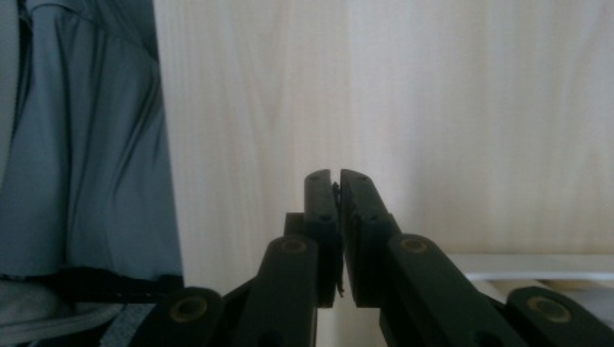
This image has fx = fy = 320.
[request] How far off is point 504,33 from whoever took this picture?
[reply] Its depth is about 181 mm.
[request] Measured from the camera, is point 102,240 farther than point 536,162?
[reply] Yes.
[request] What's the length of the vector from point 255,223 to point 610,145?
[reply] About 220 mm, straight-line.
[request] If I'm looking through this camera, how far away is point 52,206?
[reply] I'd estimate 229 mm.
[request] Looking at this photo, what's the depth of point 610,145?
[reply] Close to 189 mm.
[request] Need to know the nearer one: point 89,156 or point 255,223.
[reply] Point 255,223, it seems.
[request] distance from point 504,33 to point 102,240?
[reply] It comes to 325 mm.
